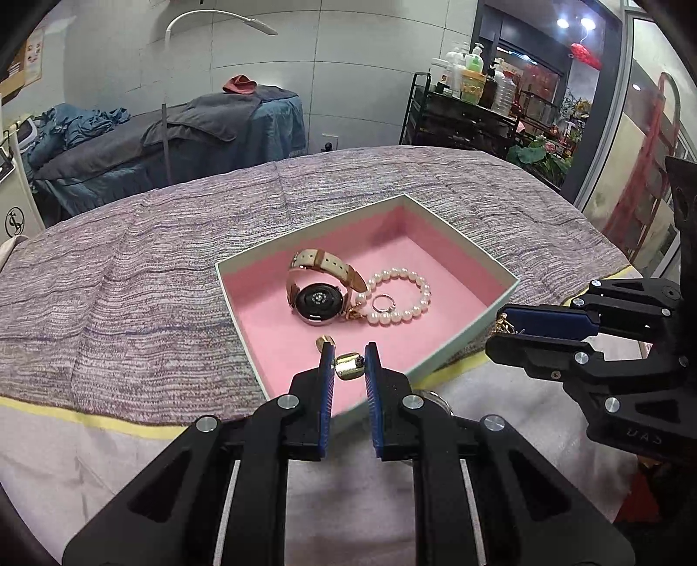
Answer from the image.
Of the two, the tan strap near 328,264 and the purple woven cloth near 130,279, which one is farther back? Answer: The purple woven cloth
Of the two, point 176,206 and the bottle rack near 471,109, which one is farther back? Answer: The bottle rack near 471,109
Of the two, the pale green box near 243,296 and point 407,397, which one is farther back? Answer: The pale green box near 243,296
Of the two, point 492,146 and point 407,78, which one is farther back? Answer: Point 407,78
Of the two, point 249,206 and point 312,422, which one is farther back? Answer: Point 249,206
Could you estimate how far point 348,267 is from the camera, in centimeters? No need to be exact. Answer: About 20 centimeters
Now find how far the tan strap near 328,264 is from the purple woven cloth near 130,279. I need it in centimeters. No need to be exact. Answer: About 23 centimeters
